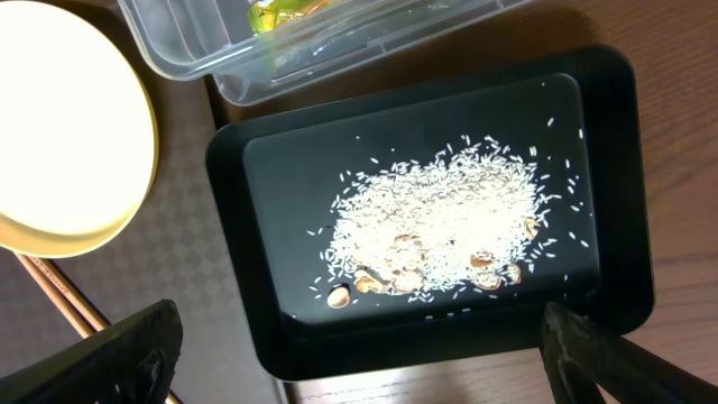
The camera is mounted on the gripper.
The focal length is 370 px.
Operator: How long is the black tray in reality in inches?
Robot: My estimate is 10.8in.
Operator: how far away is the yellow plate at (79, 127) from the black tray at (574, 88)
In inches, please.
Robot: Estimated: 14.5in.
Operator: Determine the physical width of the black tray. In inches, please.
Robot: About 7.6in.
